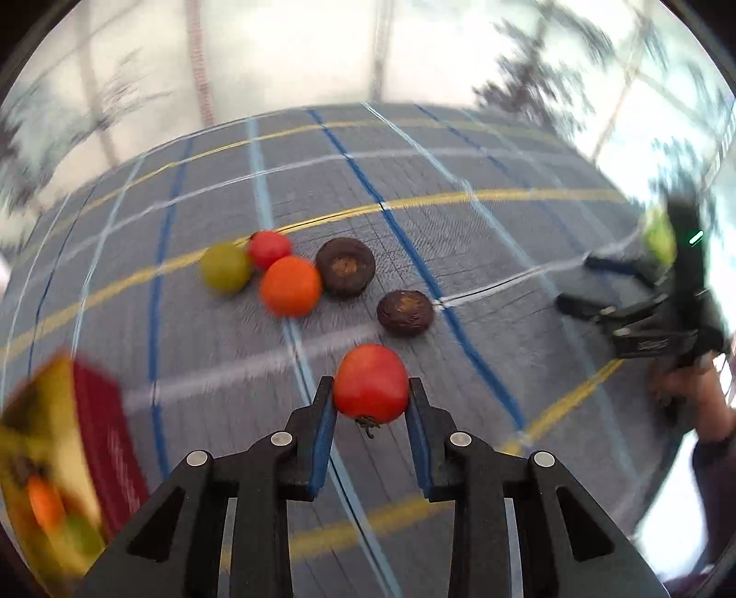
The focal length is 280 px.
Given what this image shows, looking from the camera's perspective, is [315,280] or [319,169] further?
[319,169]

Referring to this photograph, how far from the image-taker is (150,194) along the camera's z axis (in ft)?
0.828

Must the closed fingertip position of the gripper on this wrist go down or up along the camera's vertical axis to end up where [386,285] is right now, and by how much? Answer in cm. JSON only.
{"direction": "up", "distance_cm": 5.3}

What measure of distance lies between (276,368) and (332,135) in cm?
32.3

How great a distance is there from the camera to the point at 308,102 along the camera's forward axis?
2.105 ft

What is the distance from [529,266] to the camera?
0.738ft

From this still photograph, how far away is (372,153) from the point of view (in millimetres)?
305

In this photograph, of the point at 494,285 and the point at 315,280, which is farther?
the point at 494,285

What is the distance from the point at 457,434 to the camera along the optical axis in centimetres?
7.8

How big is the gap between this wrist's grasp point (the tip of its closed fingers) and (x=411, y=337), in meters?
0.058

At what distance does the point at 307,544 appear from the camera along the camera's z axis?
0.108m

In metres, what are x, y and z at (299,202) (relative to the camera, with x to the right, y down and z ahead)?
(-0.065, -0.101, 0.244)

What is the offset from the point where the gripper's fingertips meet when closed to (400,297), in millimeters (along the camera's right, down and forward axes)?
(19, -43, 40)

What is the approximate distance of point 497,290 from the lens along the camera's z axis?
20.6 cm

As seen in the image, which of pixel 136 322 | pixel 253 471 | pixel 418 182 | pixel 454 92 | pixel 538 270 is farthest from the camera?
pixel 454 92

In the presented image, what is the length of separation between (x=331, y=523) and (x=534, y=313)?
0.202 meters

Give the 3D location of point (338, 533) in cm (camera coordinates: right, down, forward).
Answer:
(-1.6, 11.6, 11.4)

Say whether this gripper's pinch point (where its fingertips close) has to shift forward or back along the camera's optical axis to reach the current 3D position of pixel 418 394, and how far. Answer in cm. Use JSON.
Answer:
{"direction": "back", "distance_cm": 2.9}

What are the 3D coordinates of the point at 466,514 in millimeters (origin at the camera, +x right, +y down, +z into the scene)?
(21, 45, 48)

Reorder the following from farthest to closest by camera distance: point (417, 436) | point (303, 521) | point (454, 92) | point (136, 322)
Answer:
point (454, 92)
point (136, 322)
point (303, 521)
point (417, 436)

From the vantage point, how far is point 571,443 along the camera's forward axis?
142mm

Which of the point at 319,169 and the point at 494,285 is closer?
the point at 494,285

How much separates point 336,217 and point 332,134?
0.193 metres

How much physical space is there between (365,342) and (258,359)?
6.8 centimetres

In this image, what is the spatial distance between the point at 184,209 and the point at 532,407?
0.354 m

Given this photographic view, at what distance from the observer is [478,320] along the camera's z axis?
190 mm

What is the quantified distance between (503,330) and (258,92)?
0.821 metres
